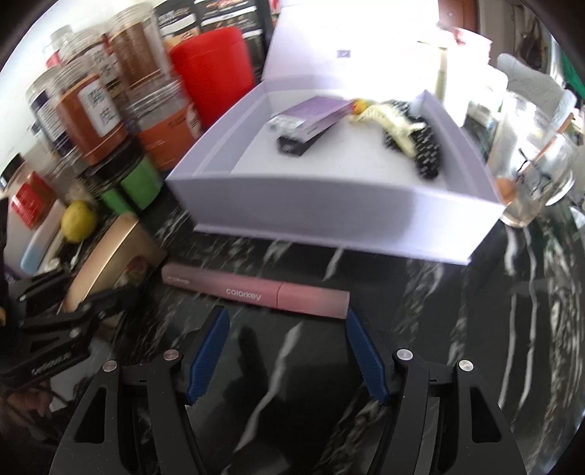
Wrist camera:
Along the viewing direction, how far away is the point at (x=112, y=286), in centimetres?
13.1 cm
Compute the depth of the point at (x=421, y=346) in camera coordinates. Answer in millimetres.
106 mm
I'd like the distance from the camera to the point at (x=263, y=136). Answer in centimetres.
24.5 cm
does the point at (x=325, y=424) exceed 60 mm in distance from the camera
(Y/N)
Y
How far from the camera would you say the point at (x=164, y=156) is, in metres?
0.211 m
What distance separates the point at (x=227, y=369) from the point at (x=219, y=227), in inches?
4.2 in
